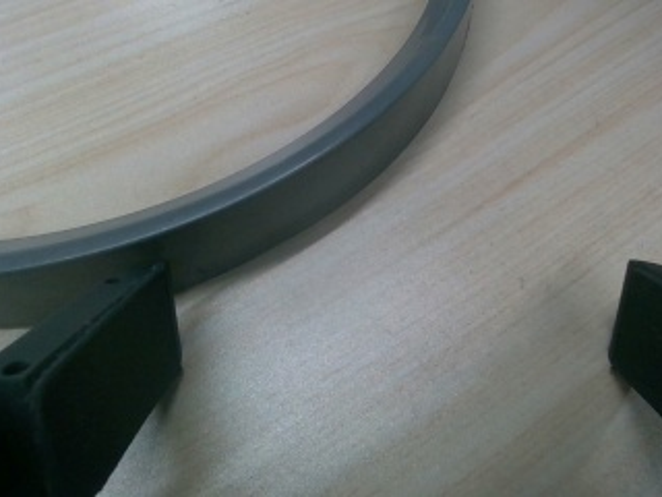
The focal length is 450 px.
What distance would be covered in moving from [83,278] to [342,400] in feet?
0.182

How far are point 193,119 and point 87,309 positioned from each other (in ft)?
0.255

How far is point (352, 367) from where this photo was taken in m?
0.097

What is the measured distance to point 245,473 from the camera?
89mm

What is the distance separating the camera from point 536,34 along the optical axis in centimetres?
14.2

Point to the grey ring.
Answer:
[222, 208]

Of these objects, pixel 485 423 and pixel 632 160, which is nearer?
pixel 485 423

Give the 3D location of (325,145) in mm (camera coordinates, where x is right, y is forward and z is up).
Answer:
(-1, 98, 22)

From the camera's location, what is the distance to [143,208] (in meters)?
0.117

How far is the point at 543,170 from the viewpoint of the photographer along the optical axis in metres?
0.118

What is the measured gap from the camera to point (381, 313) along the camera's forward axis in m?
0.102

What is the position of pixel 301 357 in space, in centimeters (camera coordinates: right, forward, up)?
(-0.6, 9.9, -2.4)

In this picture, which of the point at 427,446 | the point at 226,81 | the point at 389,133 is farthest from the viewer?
the point at 226,81

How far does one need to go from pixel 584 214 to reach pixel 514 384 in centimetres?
4.9

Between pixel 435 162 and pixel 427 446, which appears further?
pixel 435 162

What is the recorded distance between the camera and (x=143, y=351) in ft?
0.246

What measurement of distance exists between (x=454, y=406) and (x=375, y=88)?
0.241 ft

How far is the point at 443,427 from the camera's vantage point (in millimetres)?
91
